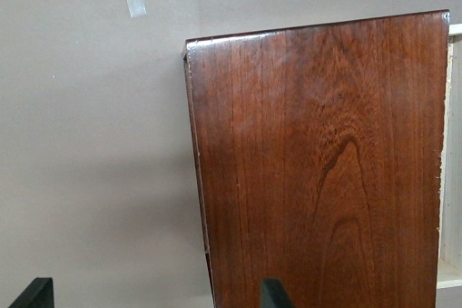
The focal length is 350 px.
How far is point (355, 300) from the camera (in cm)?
40.2
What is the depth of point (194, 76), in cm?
34.3
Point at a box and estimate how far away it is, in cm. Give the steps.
Position in the image: (322, 168)
Edge pixels: (198, 192), (440, 164)
Size in pixels = √((440 - 198)² + (192 - 164)²) = 244 px
Real size ≈ 25.6 cm
Distance = focal length · real size / size in pixels = 350 · 25.6 / 244 = 36.7 cm
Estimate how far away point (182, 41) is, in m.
0.54
